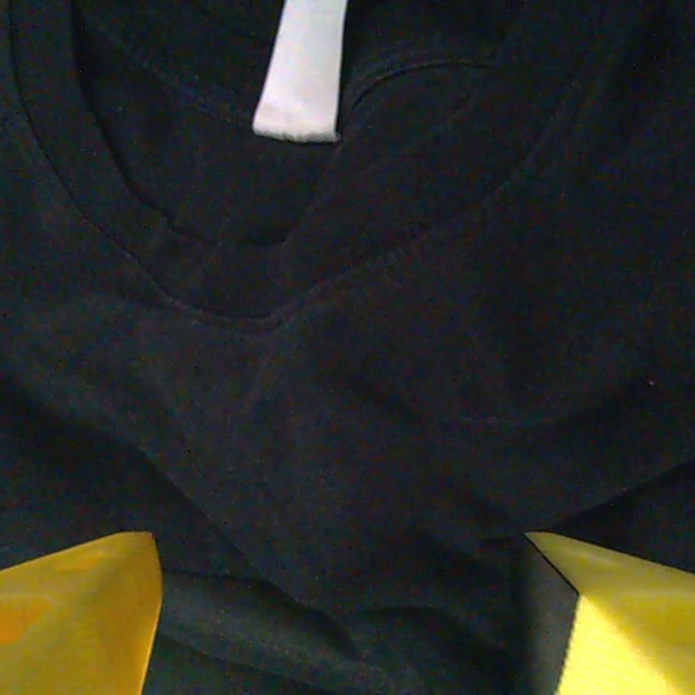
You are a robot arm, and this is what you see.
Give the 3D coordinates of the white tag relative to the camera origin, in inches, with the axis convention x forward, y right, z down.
(6.3, -0.3, -3.2)

